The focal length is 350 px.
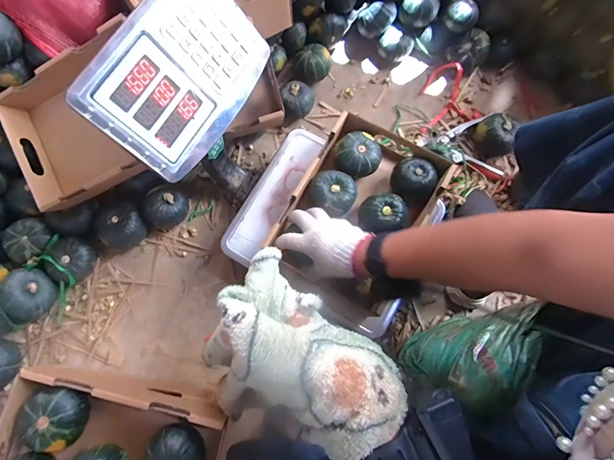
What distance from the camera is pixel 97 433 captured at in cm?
49.6

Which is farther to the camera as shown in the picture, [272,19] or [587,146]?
[272,19]

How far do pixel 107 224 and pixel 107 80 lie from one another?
35.8 cm

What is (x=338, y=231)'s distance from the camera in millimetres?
535

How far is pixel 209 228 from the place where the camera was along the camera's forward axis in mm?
723

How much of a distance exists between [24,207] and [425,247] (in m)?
0.744

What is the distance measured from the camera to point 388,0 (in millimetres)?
772

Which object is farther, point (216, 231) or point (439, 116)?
point (439, 116)

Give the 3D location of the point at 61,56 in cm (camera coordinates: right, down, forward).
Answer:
(-40.2, -28.5, 52.3)

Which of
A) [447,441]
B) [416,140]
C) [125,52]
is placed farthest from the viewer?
[416,140]

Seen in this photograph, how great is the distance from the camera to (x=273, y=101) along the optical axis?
2.316ft

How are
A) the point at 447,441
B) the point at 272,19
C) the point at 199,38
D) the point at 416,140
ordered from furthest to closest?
the point at 416,140
the point at 272,19
the point at 199,38
the point at 447,441

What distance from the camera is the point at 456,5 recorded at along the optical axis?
772 millimetres

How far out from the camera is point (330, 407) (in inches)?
10.36

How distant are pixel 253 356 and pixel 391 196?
1.371 ft

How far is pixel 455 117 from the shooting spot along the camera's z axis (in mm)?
829

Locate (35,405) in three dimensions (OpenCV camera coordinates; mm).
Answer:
(-378, 245, 441)

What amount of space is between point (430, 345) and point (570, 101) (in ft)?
2.327

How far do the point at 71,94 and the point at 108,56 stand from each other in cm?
6.0

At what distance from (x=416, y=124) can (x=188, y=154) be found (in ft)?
1.859

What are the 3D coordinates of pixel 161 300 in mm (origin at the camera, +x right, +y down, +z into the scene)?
(-303, 146, 687)

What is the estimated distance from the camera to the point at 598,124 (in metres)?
0.483
